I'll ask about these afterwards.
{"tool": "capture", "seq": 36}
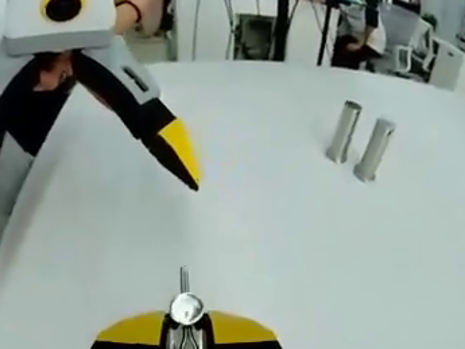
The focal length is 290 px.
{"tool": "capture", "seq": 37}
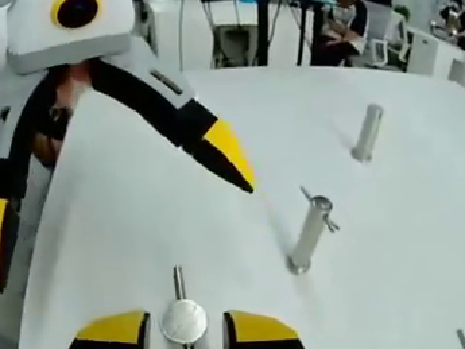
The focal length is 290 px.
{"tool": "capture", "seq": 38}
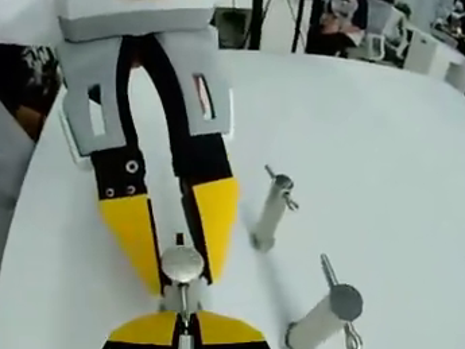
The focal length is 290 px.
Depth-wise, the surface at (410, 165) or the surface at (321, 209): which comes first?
The surface at (321, 209)

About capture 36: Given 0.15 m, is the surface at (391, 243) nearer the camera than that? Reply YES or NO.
NO

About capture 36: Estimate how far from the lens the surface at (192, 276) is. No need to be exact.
Roughly 0.18 m

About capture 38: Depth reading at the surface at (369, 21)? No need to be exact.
Roughly 2.18 m

